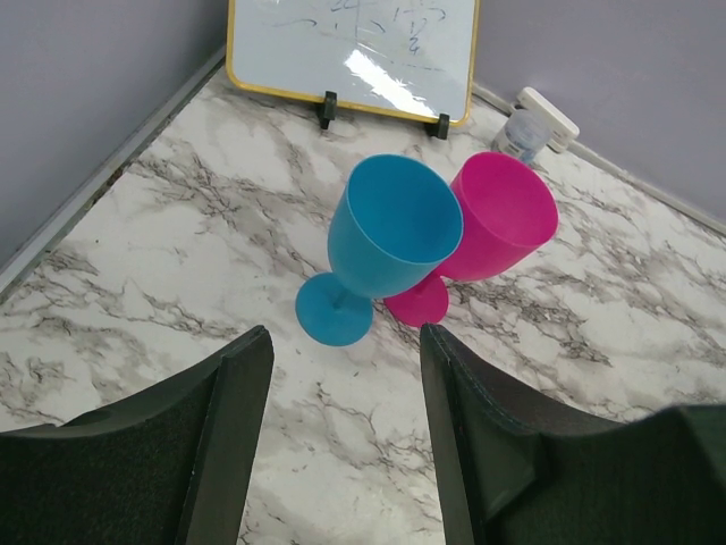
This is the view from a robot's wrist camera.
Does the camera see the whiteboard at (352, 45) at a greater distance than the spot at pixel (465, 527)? Yes
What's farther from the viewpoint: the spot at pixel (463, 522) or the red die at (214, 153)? Not in view
